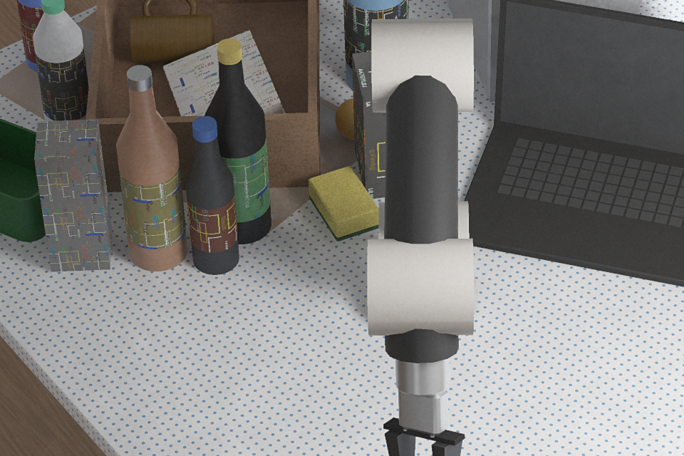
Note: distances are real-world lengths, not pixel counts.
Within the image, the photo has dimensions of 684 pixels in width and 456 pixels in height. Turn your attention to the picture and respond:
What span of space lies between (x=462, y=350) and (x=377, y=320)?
529mm

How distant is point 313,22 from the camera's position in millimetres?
3396

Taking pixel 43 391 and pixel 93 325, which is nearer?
pixel 93 325

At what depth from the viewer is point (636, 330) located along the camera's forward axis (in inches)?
123.32

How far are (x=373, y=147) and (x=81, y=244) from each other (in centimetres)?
39.6

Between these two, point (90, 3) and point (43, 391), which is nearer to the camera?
point (43, 391)

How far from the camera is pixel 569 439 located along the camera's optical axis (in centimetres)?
300.5

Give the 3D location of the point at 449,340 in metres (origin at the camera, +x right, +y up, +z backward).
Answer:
(0.113, -0.118, -2.632)

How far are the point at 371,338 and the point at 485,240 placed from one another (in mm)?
218

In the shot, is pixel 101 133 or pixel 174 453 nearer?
pixel 174 453

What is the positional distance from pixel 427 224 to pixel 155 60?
0.970m

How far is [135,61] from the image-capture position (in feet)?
11.502

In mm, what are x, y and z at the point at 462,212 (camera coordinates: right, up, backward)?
(146, 19, -3062)

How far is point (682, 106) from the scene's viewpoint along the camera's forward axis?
3290 mm

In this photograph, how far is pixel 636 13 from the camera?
3.404 metres

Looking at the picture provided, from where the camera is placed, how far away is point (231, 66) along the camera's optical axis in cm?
308.5

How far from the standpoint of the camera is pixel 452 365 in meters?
3.097

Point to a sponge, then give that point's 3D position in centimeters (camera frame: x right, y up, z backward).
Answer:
(343, 203), at (0.2, 3.2, -326.1)
